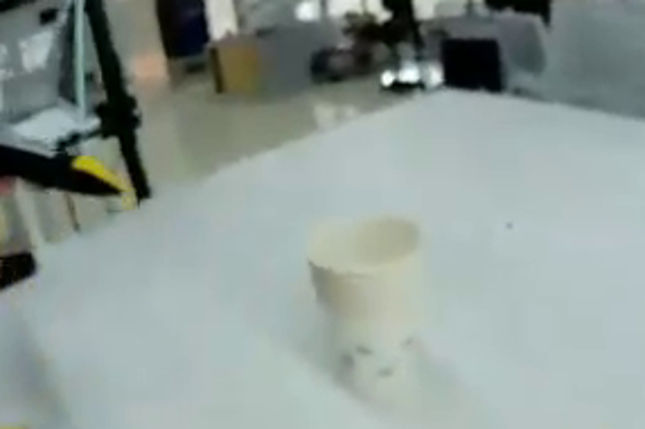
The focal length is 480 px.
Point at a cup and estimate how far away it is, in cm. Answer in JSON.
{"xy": [382, 274], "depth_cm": 28.3}
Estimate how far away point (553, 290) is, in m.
0.397
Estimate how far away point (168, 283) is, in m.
0.509
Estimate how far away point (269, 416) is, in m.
0.321
